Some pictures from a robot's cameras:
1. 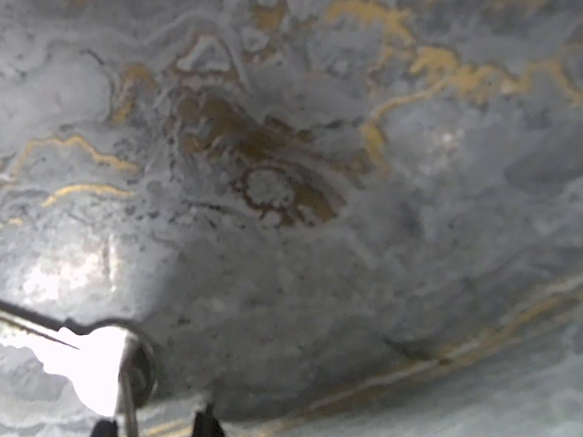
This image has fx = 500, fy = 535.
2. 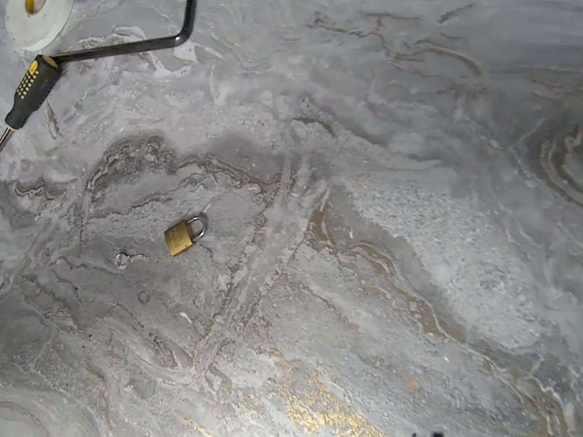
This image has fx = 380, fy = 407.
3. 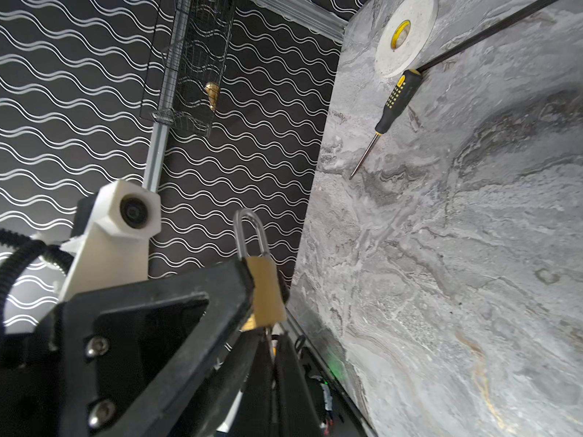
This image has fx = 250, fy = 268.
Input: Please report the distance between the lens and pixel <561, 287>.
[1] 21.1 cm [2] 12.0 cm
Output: 1
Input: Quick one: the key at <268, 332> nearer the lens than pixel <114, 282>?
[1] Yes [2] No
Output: 1
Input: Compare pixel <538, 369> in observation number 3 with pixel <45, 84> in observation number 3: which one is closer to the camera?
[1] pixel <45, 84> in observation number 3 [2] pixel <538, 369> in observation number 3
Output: 2
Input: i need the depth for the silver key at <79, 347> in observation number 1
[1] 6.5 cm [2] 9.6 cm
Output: 2
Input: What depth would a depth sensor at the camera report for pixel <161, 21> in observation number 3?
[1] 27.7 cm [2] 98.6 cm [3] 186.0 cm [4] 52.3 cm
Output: 4
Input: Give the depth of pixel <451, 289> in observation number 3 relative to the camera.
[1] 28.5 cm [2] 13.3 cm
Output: 1
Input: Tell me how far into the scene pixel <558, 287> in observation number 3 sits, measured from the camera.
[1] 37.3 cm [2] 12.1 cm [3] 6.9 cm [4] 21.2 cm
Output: 4
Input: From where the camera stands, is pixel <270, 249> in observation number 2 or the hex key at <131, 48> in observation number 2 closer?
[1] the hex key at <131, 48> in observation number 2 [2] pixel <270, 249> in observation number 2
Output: 2
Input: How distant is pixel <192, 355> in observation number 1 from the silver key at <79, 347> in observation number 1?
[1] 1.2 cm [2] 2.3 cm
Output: 2
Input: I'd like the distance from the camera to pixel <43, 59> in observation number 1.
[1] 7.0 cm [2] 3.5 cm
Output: 1
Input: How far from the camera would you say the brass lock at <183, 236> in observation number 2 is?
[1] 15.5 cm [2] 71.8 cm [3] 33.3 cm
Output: 3
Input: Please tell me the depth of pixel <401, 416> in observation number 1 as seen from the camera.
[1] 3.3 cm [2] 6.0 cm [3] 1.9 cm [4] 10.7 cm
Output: 4
